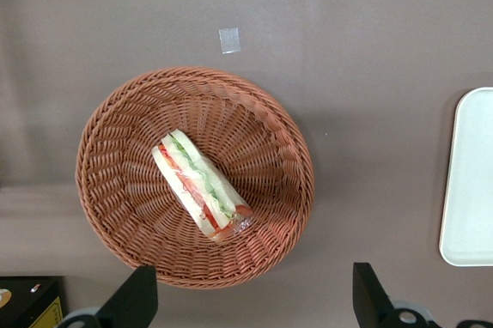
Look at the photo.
[request] Tell me how far the end effector's fingertips are from the round reddish-brown basket located at <121, 228>.
[reply] About 0.354 m.
[request] In which lateral direction, left or right, does the sandwich located at <199, 186> sit relative to the gripper?
[reply] Left.
[request] How far ahead along the tool axis is the sandwich located at <199, 186> from the TCP?
[reply] About 0.209 m.
